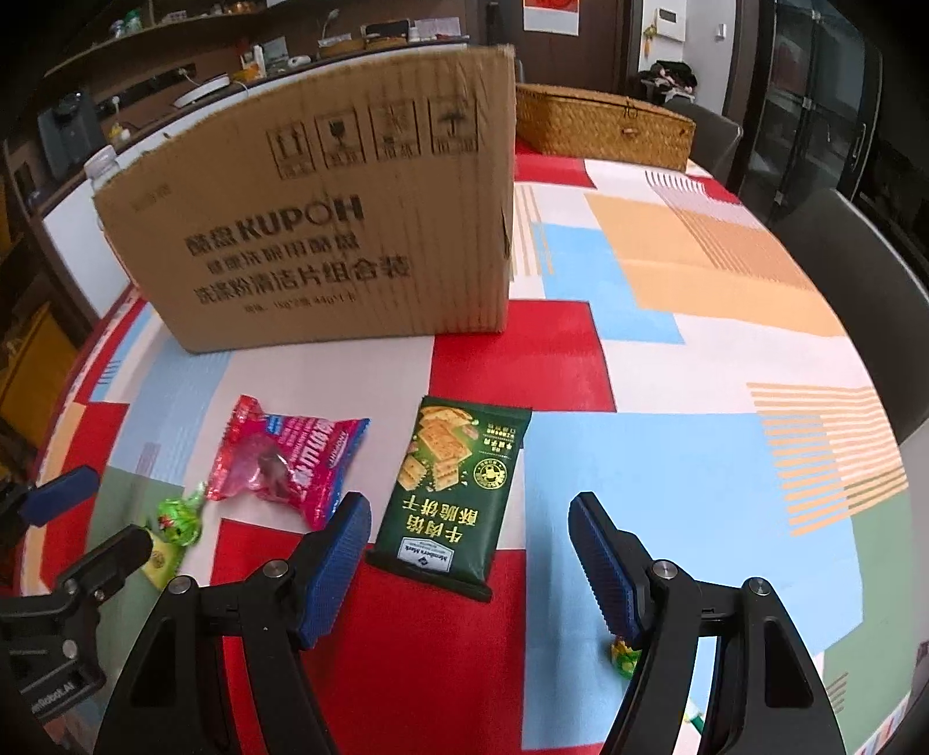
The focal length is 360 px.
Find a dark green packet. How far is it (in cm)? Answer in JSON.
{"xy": [443, 517], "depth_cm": 13.5}
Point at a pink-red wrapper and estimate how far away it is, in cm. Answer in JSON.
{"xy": [282, 457], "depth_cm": 13.5}
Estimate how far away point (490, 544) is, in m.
0.130
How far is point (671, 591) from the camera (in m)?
0.064
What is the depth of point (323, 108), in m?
0.089
